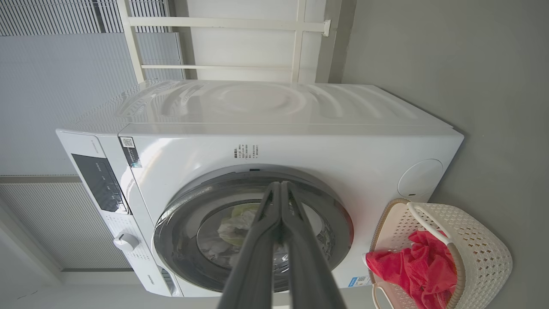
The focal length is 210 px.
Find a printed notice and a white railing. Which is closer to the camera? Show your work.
Printed notice: pixel (246, 151), depth ≈ 38.0 cm
White railing: pixel (298, 26), depth ≈ 92.4 cm
Compare the depths: 38.0 < 92.4
Closer: printed notice
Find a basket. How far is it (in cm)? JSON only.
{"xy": [481, 254], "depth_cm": 32.4}
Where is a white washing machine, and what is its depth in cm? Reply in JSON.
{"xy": [180, 150], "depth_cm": 37.6}
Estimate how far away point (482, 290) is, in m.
0.317
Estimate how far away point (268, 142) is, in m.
0.375
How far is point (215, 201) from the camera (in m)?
0.409
